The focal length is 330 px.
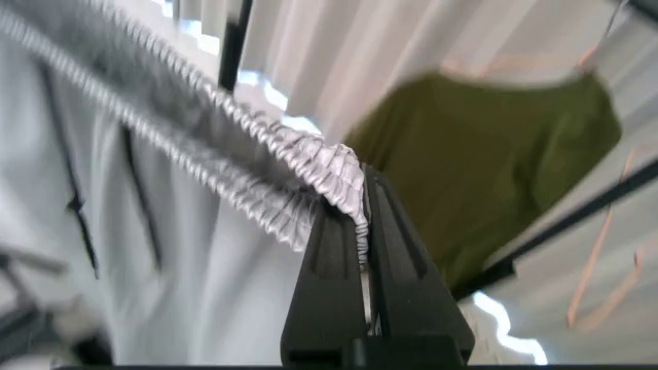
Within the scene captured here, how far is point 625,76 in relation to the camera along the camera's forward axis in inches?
34.74

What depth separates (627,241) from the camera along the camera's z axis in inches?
41.20

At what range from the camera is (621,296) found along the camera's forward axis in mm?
1141

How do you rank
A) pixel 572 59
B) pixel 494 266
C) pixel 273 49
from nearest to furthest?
pixel 494 266 → pixel 572 59 → pixel 273 49

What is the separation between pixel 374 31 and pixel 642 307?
1.37m

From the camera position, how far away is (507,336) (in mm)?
1408

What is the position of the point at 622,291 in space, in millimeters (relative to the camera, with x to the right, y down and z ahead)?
(1020, 369, 1130)

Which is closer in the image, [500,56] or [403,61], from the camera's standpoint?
[500,56]

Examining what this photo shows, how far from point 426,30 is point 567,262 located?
0.98m

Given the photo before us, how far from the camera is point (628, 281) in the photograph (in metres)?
1.10

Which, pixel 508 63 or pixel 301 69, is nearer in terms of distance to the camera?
pixel 508 63

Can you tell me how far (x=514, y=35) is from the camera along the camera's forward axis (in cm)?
100.5

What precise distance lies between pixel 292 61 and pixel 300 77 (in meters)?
0.13

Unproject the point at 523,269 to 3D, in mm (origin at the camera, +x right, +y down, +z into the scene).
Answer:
(776, 336, 1299)

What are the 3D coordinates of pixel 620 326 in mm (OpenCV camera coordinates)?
(1066, 515, 1190)

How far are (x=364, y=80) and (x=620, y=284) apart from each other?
1200 mm

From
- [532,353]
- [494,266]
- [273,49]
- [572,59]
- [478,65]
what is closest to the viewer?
[494,266]

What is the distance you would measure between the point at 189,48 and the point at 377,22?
1.07m

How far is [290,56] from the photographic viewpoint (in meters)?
1.64

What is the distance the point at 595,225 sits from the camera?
42.37 inches

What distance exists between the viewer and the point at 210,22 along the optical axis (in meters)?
1.78

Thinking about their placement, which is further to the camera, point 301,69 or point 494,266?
point 301,69

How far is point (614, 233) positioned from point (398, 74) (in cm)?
91.6
